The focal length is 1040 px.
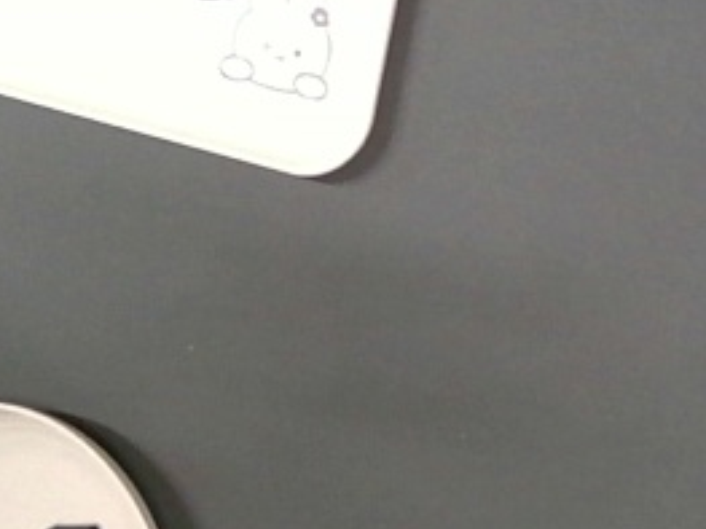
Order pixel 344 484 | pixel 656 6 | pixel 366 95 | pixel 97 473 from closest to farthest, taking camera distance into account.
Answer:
pixel 656 6 < pixel 366 95 < pixel 344 484 < pixel 97 473

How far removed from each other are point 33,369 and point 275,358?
15.0cm

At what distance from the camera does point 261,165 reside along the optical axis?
0.52 meters

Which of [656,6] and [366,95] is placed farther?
[366,95]

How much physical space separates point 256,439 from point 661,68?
0.28 meters

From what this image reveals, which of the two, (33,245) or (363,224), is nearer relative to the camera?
(363,224)

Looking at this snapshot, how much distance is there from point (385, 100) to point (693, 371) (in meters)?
0.19

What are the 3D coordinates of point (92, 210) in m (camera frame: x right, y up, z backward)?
(-0.136, 0.029, -0.566)

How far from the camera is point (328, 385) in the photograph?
0.53 metres

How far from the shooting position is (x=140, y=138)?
0.55m

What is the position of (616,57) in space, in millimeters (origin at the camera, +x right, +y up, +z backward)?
(116, 91, -445)

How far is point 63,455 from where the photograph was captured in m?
0.59

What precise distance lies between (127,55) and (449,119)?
0.18 meters

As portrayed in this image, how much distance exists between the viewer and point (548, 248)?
1.542 feet

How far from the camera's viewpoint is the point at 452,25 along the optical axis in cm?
47.3

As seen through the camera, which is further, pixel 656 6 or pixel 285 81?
pixel 285 81

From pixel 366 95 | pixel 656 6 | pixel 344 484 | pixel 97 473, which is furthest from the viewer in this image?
pixel 97 473

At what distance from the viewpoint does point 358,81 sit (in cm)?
49.3

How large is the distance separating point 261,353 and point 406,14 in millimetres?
185

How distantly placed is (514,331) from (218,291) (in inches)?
6.13

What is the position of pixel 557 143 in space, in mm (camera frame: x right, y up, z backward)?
(93, 55, -461)

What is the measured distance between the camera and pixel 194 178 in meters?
0.54

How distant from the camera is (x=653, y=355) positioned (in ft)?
1.50
